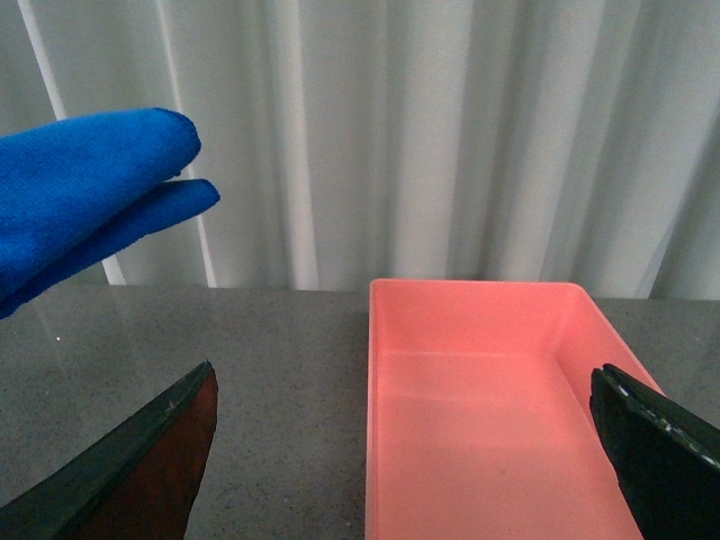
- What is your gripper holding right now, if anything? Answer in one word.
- Nothing
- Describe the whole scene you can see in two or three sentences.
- An empty pinkish-red bin sits on a dark grey surface, with a folded blue cloth coming into view at the upper left. A pale grey curtain hangs across the background. Two dark gripper fingers are visible at the lower left and right edges, spread apart.
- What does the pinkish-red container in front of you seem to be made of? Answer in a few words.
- Smooth plastic
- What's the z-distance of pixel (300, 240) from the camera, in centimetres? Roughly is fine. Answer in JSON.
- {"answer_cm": 67}
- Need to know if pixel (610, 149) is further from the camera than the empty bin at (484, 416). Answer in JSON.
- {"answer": true}
